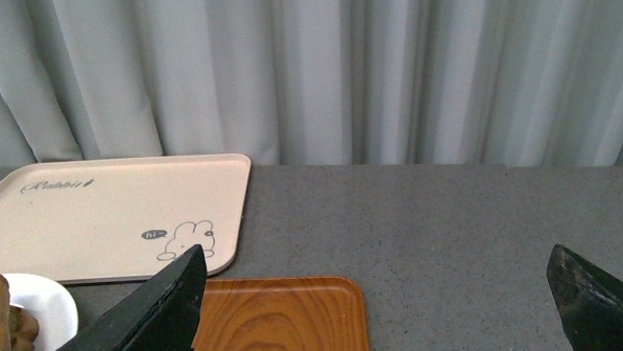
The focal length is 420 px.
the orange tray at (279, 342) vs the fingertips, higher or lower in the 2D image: lower
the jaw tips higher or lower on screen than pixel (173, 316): higher
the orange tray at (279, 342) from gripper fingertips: 33.9 cm
